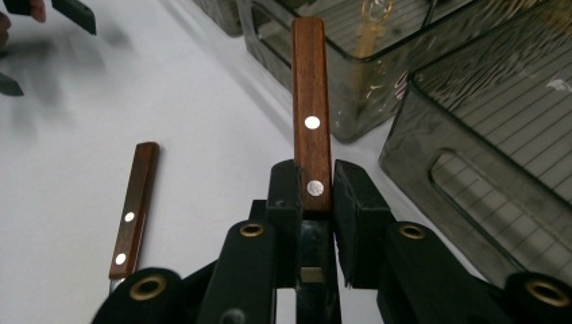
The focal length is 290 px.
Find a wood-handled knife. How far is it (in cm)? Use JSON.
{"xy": [143, 169], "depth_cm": 20.6}
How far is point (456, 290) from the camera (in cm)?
5.0
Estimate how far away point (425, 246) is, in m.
0.062
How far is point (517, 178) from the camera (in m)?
0.114
